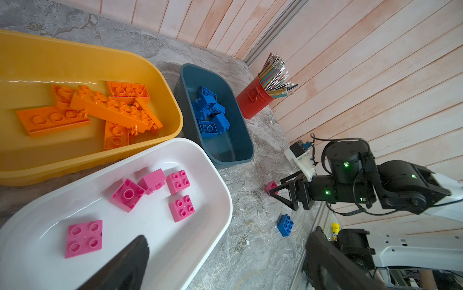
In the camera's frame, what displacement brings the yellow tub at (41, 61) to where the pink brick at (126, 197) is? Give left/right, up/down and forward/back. 11.1 centimetres right; 17.4 centimetres down; 0.8 centimetres forward.
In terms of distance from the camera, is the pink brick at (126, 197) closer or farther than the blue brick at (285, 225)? Closer.
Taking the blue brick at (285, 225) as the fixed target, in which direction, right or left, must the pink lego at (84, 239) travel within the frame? Right.
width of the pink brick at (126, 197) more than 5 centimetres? No.
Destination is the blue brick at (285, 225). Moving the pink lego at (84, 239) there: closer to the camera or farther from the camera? Farther.
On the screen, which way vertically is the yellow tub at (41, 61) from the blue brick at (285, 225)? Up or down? Up.
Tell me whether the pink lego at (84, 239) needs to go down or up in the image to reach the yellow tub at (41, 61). Up.
